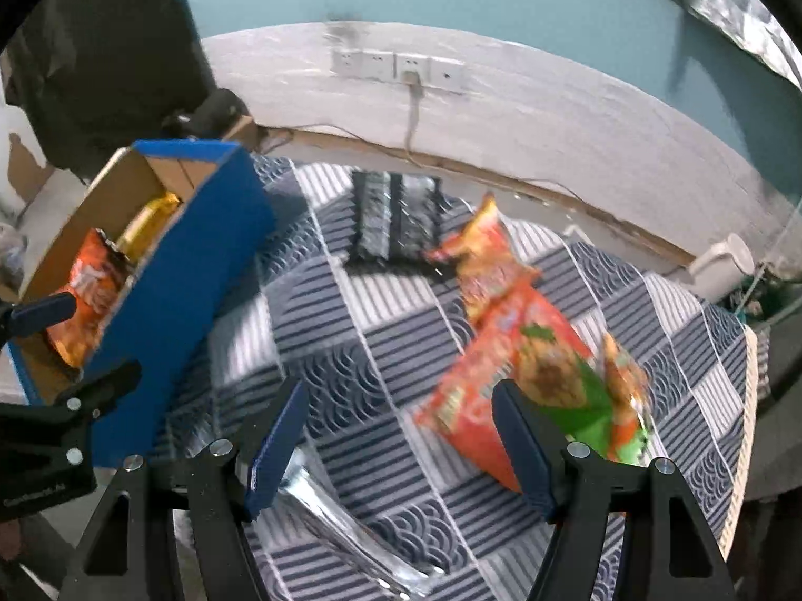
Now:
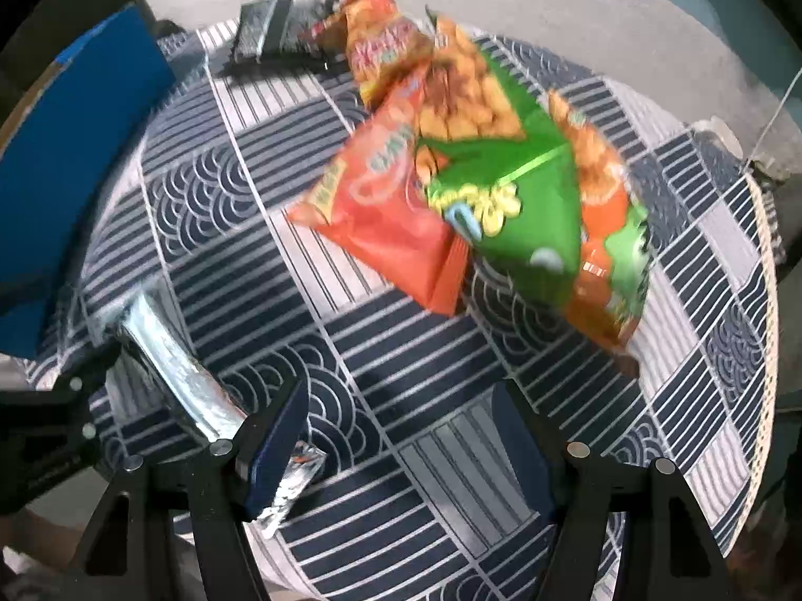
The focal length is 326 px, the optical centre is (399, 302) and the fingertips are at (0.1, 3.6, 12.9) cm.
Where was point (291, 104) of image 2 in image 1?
[410, 308]
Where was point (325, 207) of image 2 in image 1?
[449, 422]
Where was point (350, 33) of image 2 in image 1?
[470, 268]
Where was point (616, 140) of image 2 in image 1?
[644, 338]
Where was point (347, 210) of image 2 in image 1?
[464, 426]
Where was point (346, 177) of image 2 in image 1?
[464, 402]
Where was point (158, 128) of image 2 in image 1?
[284, 304]
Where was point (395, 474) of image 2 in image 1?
[476, 578]
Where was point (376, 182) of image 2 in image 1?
[484, 406]
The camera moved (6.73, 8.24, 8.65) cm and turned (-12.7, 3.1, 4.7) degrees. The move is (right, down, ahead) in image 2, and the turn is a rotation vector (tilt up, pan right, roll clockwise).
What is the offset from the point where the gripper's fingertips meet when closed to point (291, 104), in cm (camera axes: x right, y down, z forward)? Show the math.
Match in image 1: (410, 308)
Lens distortion: too large to triangulate
Depth by eye: about 18.9 cm
Right of the camera: about -7.5 cm
Down from the camera: about -13.9 cm
Offset = (right, down, depth) - fingertips = (-7.5, -13.9, 18.9) - (0.1, 3.6, 12.9) = (-7.6, -17.5, 6.0) cm
Between the fingers? no
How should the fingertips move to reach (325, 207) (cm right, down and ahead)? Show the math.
Match in image 1: (449, 422)
Lens distortion: too large to triangulate
Depth by eye: about 15.8 cm
Right of the camera: about -3.8 cm
Down from the camera: about -4.9 cm
Offset = (right, down, depth) - fingertips = (-3.8, -4.9, 15.8) - (0.1, 3.6, 12.9) = (-3.9, -8.5, 2.9) cm
Between the fingers? no
